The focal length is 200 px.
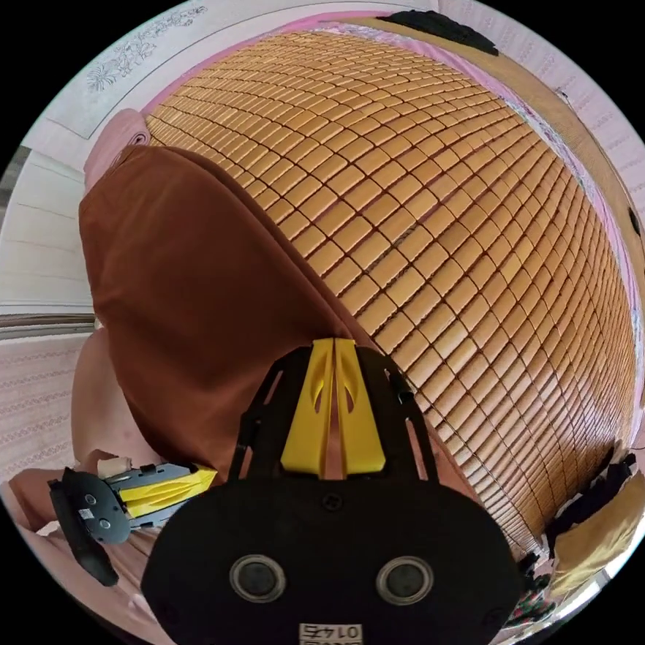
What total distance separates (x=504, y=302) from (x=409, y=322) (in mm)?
131

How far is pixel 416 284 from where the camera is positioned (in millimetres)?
195

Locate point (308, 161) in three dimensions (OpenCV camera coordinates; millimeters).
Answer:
(-19, -194, 208)

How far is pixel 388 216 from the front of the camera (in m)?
0.20

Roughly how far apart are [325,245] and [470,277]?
162 millimetres

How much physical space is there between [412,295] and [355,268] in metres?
0.06

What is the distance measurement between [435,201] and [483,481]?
369 mm

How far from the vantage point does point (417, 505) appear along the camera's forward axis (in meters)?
0.04

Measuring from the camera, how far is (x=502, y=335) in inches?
7.23

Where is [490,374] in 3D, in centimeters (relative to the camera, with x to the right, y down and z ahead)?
(19.6, 5.6, 18.5)

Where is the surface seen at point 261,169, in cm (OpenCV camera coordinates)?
(-7.8, -19.4, 21.6)

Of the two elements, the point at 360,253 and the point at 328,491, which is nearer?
the point at 328,491

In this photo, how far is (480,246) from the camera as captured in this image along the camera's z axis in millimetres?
186

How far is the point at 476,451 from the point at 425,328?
17.8 cm

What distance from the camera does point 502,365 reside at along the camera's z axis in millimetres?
183

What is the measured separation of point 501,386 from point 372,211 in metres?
0.25

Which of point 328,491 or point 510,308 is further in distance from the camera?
point 510,308

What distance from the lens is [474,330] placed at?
18.8 cm

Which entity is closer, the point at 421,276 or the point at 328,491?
the point at 328,491

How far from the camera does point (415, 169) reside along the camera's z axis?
0.19 metres

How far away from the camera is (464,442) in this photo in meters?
0.18
